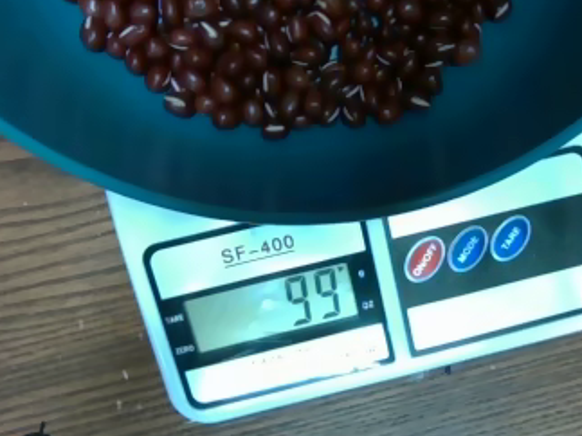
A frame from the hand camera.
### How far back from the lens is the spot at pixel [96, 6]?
15.2 cm

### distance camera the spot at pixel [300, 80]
15.1 cm

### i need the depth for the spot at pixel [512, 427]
20.2 cm

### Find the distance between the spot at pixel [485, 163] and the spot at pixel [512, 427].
13.6 cm

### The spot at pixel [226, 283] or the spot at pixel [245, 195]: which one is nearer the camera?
the spot at pixel [245, 195]

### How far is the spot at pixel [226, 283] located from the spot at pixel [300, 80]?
6.8 cm

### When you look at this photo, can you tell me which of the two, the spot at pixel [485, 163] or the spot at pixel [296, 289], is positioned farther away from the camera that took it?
the spot at pixel [296, 289]

